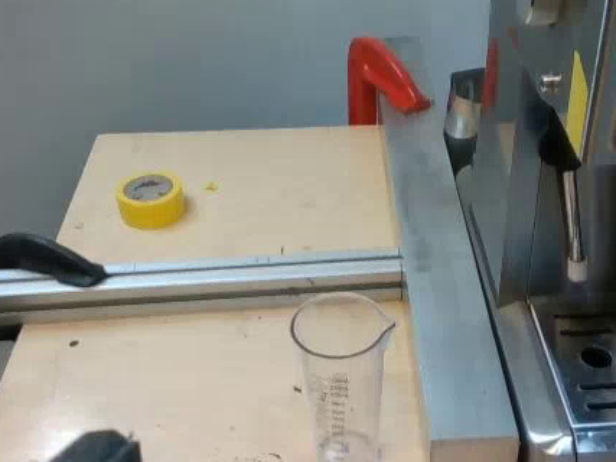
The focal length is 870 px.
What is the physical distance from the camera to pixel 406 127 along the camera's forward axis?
77.1 centimetres

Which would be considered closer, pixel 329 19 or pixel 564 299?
pixel 564 299

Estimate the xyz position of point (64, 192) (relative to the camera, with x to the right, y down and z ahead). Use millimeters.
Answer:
(-334, -51, 1246)

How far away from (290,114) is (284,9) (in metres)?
0.139

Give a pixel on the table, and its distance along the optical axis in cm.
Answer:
(189, 397), 60.1 cm

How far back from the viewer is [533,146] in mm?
509

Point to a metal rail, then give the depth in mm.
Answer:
(189, 283), 659 mm

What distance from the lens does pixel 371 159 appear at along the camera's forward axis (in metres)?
0.828

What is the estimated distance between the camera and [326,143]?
855mm

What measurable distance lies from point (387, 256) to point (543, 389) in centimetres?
18.6

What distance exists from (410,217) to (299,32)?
51.9 centimetres

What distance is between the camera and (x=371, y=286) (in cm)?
65.2

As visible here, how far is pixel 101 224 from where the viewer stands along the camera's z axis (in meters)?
0.770

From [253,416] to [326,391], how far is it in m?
0.116

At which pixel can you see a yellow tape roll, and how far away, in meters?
(150, 197), 0.764 meters

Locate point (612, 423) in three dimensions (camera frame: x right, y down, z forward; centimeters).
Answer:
(17.1, 10.8, 47.9)

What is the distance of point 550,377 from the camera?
0.512 m

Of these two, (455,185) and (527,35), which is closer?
(527,35)

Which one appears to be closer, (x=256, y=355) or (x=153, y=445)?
(x=153, y=445)

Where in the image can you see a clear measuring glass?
(339,383)

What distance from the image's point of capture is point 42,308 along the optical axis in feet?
2.208
